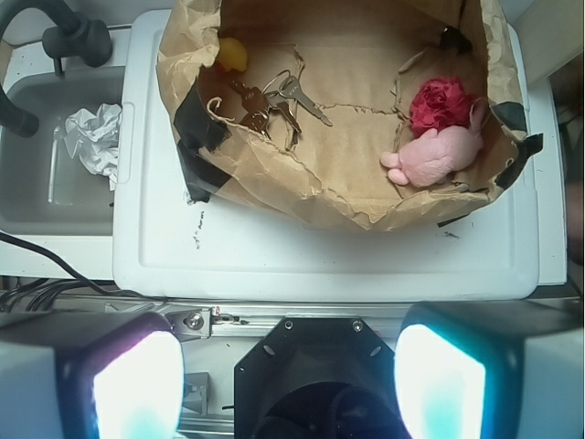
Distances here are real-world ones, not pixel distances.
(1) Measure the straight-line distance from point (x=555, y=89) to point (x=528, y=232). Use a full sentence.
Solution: Between point (x=555, y=89) and point (x=528, y=232), the distance is 161 millimeters.
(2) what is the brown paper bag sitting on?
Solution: it's sitting on a white plastic lid or board.
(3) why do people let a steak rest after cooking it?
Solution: resting helps the meat hold on to its juices when you cut it.
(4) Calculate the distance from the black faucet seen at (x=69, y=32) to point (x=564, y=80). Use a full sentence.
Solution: The distance separating the black faucet seen at (x=69, y=32) and point (x=564, y=80) is roughly 517 millimeters.
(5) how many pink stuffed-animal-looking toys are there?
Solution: there's just one.
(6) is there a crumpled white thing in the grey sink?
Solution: yes, there's a crumpled white thing in the sink.
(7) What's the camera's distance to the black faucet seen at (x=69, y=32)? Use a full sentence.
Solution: The distance from the camera to the black faucet seen at (x=69, y=32) comes out to 273 millimeters.
